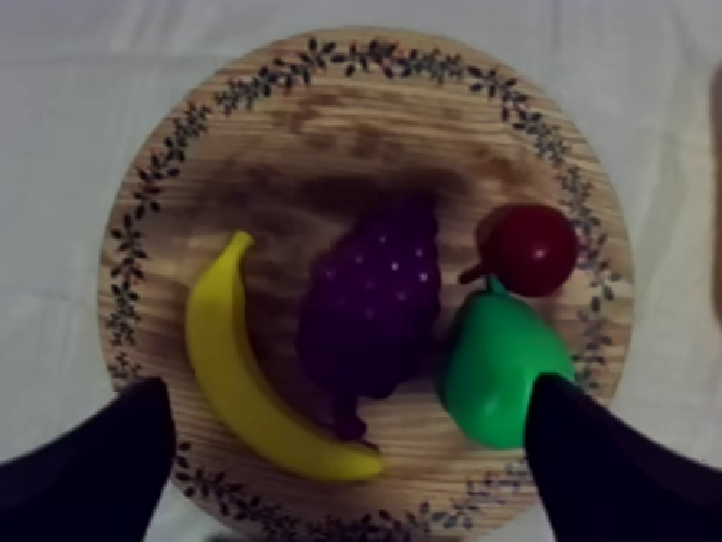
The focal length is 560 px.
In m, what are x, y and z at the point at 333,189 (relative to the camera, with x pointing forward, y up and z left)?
(0.303, 0.044, 0.015)

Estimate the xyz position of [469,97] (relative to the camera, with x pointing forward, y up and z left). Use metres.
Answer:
(0.296, 0.096, -0.059)

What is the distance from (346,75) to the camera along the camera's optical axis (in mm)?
300

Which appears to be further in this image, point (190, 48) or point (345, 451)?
point (190, 48)

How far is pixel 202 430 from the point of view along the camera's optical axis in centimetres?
29.2

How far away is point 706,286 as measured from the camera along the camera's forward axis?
29.1cm

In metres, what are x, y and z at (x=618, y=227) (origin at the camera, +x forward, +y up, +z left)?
(0.286, 0.024, -0.142)

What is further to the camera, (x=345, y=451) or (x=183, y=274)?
(x=183, y=274)

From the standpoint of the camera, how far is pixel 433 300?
0.846 ft

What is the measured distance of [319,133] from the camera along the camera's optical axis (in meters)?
0.303

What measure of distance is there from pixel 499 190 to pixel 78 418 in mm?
283

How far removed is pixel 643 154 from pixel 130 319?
0.314 meters

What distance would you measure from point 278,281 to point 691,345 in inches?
9.57

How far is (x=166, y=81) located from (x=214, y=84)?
0.036 metres

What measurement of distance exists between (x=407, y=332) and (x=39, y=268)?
23.3 centimetres

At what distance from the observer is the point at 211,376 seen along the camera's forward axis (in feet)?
0.886

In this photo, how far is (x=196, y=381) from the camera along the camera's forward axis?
296 millimetres

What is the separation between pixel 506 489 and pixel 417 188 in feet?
0.562

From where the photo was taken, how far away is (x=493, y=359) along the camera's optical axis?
0.787ft

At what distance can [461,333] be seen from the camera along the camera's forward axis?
26.0 centimetres
